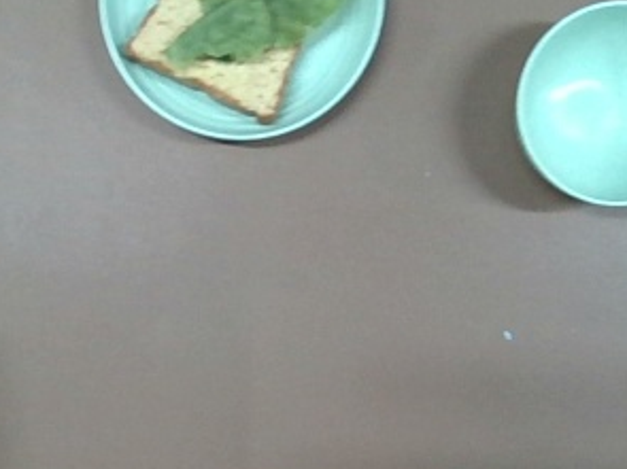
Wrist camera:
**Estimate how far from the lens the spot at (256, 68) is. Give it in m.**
I'd say 0.59 m.

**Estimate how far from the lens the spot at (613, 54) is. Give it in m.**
I'd say 0.62 m.

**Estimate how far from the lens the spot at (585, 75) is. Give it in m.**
I'd say 0.62 m.

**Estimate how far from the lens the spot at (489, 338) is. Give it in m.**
I'd say 0.62 m.

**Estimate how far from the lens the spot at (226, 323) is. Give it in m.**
I'd say 0.61 m.

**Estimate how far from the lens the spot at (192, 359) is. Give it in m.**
I'd say 0.61 m.

